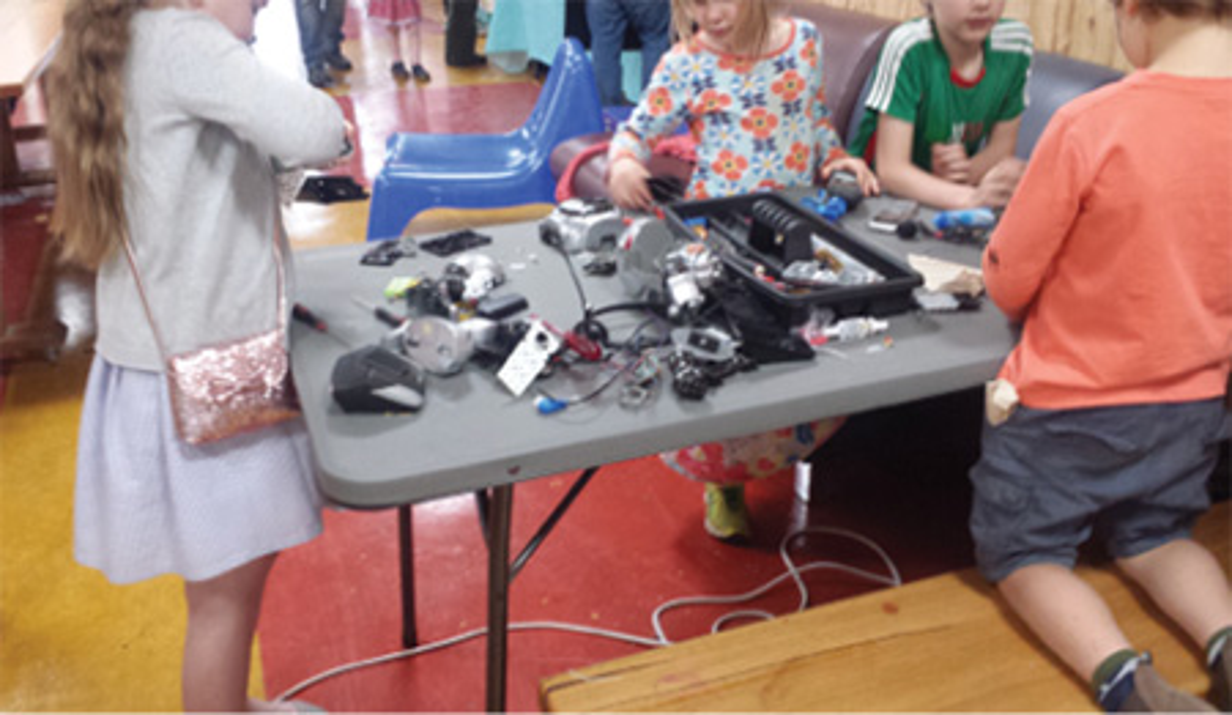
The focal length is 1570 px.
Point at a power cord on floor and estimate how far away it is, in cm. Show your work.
Location: (655, 615)
Opposite edges: (277, 697), (891, 560)
Size in pixels = sqrt((891 - 277)^2 + (697 - 560)^2) = 629 px
True size ≈ 126.9 cm
Depth = focal length * true size / size in pixels = 1570 * 126.9 / 629 = 316.7 cm
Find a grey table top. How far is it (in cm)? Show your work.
Location: (598, 425)
Opposite edges: (302, 398), (1008, 349)
Size in pixels = sqrt((1008 - 302)^2 + (398 - 349)^2) = 708 px
True size ≈ 98.0 cm
Depth = focal length * true size / size in pixels = 1570 * 98.0 / 708 = 217.3 cm
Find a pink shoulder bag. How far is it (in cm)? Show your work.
Location: (228, 376)
Opposite edges: (124, 242), (275, 423)
Size in pixels = sqrt((275 - 124)^2 + (423 - 242)^2) = 236 px
True size ≈ 33.8 cm
Depth = focal length * true size / size in pixels = 1570 * 33.8 / 236 = 224.9 cm
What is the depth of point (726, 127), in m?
3.121
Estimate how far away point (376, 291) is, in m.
2.507
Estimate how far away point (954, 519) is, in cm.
352.0
